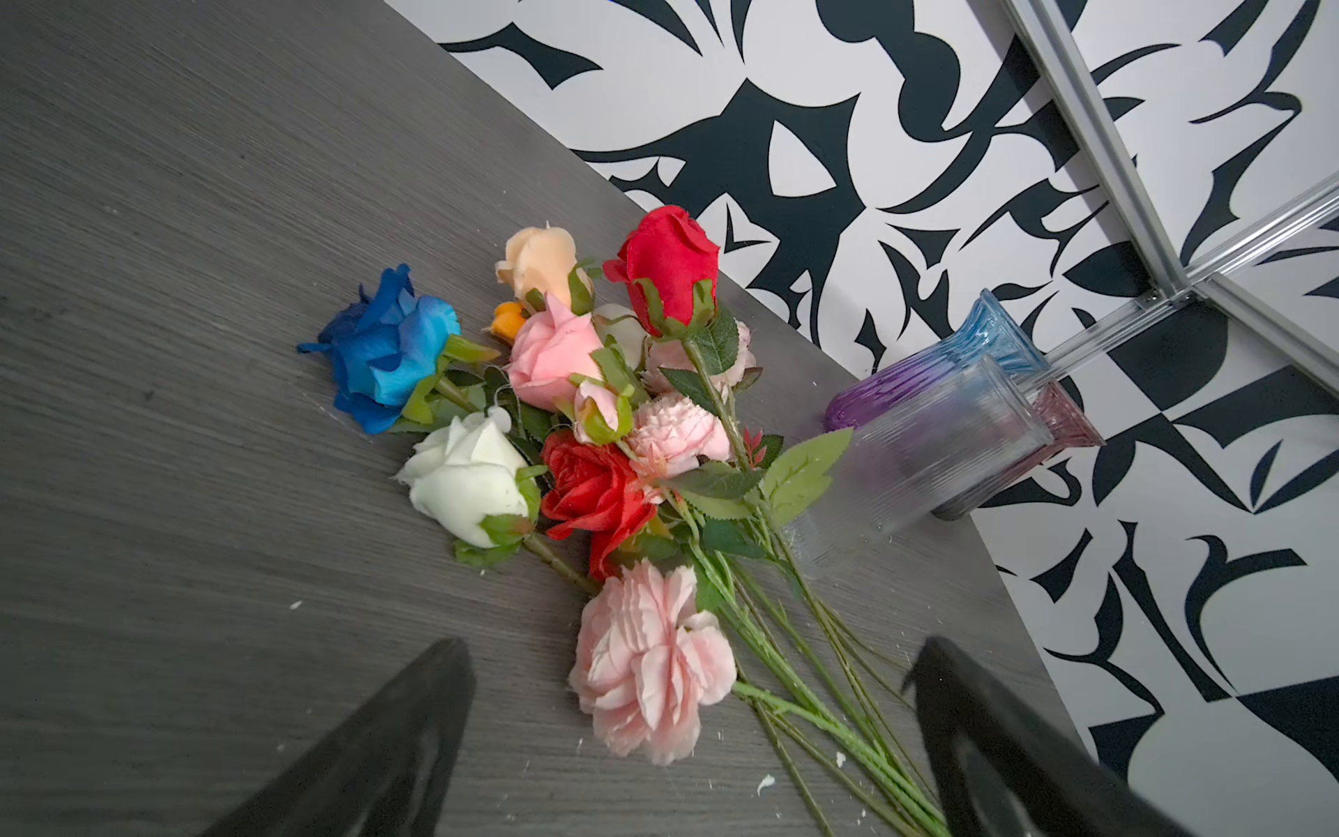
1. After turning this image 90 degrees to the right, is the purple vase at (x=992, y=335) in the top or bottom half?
bottom
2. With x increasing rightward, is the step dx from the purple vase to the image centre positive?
no
